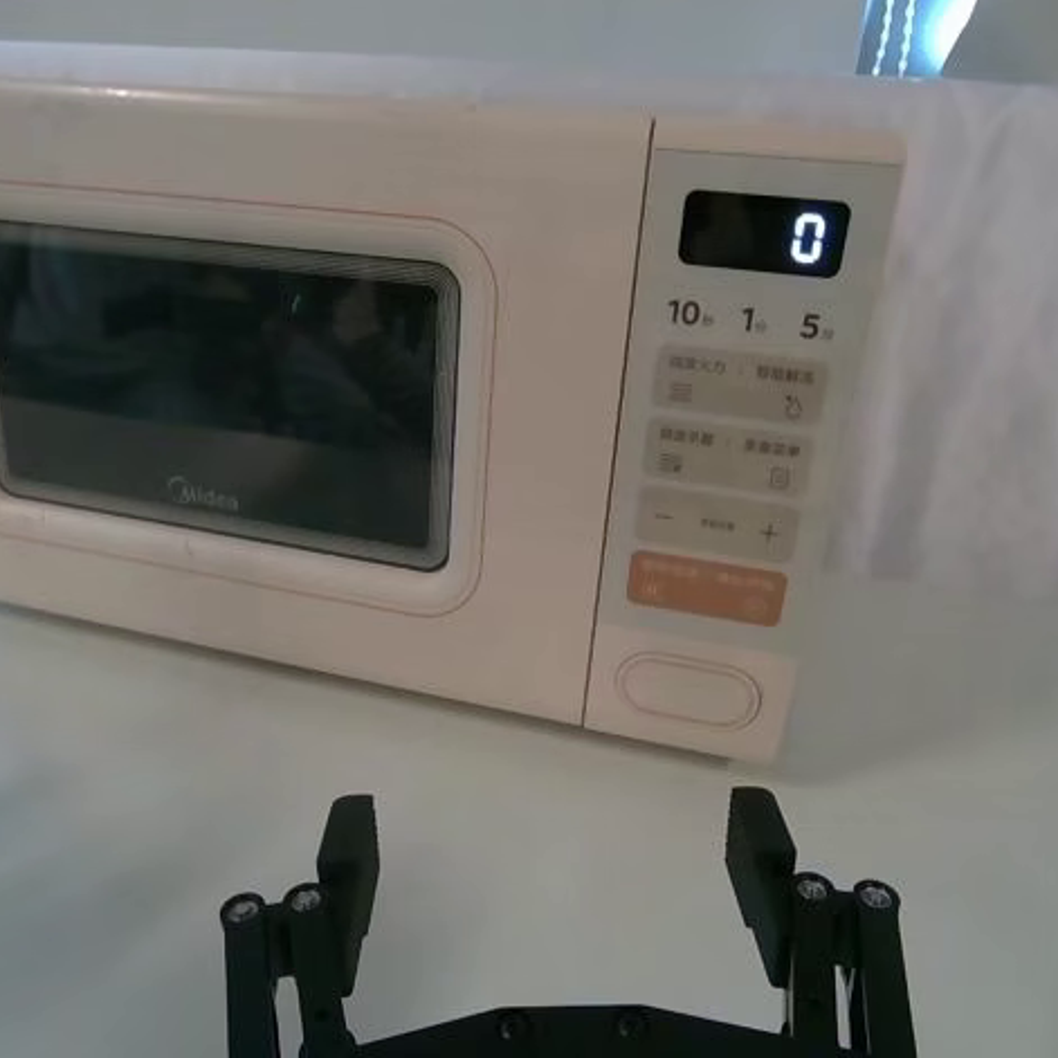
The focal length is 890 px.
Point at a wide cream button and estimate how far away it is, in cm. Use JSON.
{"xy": [690, 688], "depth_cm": 35.4}
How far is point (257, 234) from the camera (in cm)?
33.3
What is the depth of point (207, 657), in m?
0.424
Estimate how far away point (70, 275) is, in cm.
36.3
